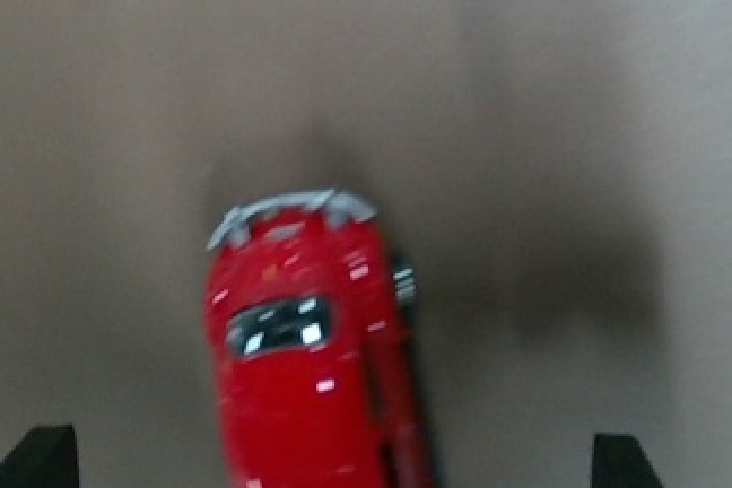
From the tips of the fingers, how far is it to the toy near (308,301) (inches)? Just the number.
1.5
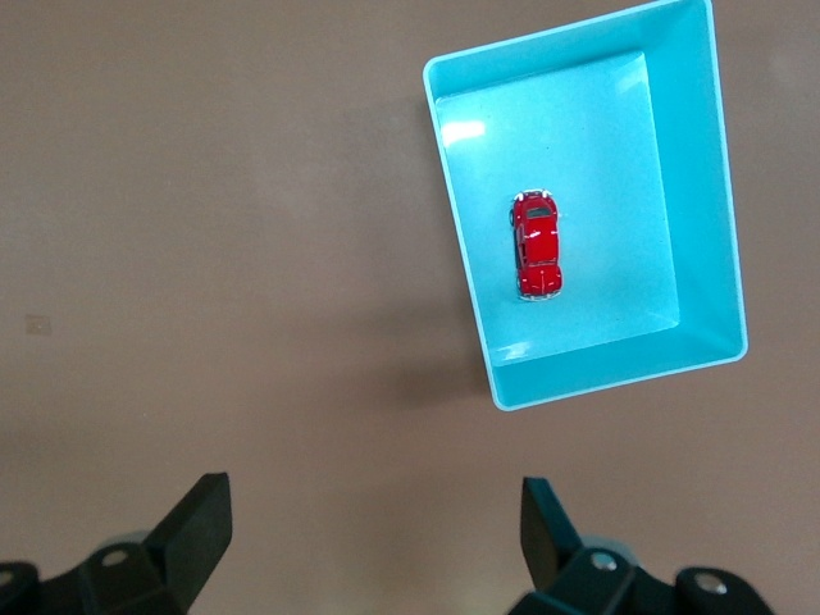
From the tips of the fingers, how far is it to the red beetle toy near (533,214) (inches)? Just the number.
15.6
